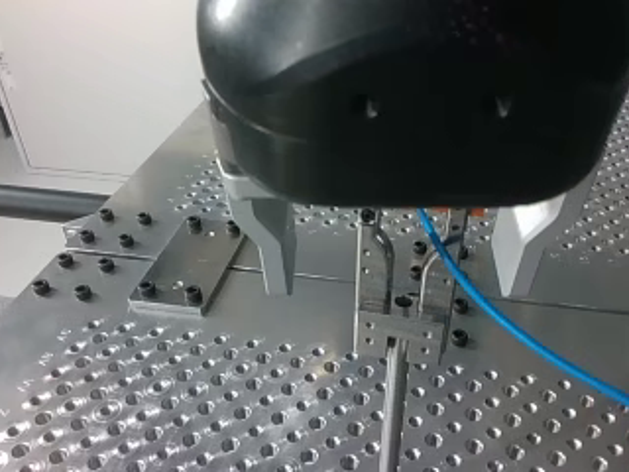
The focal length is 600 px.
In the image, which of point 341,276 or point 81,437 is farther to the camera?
point 341,276

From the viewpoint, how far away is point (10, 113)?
6.138 ft

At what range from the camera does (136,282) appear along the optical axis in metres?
0.41

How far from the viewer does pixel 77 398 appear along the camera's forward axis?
1.080 ft

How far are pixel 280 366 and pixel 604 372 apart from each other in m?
0.19

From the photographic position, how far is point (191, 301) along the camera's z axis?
38.3 cm

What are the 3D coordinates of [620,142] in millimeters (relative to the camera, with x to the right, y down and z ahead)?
(299, -91, 572)

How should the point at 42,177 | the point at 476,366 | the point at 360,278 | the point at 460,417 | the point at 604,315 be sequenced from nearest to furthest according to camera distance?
the point at 360,278 < the point at 460,417 < the point at 476,366 < the point at 604,315 < the point at 42,177

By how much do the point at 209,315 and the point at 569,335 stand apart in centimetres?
22.3

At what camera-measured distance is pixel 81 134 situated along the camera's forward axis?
6.092 ft

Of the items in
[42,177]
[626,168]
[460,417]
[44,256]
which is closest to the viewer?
[460,417]

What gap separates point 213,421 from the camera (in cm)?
31.2

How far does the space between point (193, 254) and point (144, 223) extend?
0.06 meters

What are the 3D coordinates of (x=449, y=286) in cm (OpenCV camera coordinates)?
(4.3, 1.6, 18.7)

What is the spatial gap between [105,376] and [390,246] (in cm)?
22.2

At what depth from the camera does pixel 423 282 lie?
0.19 metres

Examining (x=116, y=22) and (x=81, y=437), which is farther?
(x=116, y=22)

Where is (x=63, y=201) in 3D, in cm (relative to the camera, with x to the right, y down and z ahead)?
(-22.5, -3.1, 55.7)

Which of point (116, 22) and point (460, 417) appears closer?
point (460, 417)

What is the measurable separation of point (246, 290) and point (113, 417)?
118 mm

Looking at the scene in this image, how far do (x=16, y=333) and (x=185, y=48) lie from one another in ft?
4.50

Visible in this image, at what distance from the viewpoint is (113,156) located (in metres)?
1.88

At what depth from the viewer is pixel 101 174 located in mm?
1926
